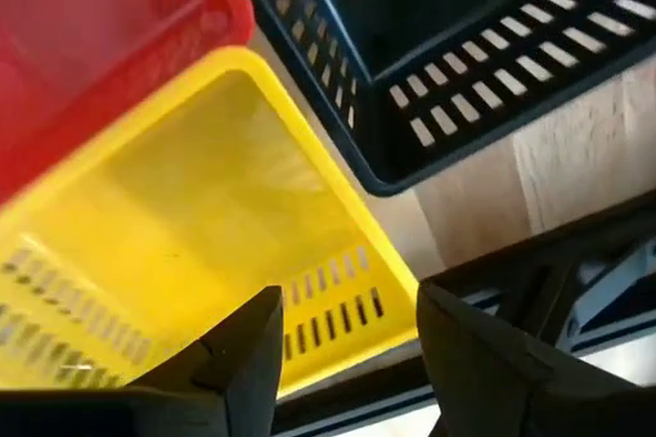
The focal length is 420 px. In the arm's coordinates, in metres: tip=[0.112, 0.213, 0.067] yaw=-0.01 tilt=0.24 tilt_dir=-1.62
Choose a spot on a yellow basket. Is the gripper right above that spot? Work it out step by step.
Yellow basket: at (173, 249)
Where the gripper would land: (343, 172)
Error right in the picture ≈ -0.077 m
Error up in the picture ≈ -0.036 m
Picture right, in the arm's axes = (cos(yaw), sin(yaw)) = (cos(-0.01), sin(-0.01)) = (1.000, -0.010)
Picture up, in the arm's axes = (-sin(yaw), cos(yaw)) = (0.010, 1.000)
Move = error right × picture right + error up × picture up = -0.077 × (1.000, -0.010) + (-0.036) × (0.010, 1.000) = (-0.077, -0.035) m
New position = tip + move = (0.112, 0.213) + (-0.077, -0.035) = (0.035, 0.178) m
Distance to move = √((-0.077)² + (-0.035)²) = 0.085 m
Lined up (within 0.02 m)? 0.085 ≥ 0.02, so no
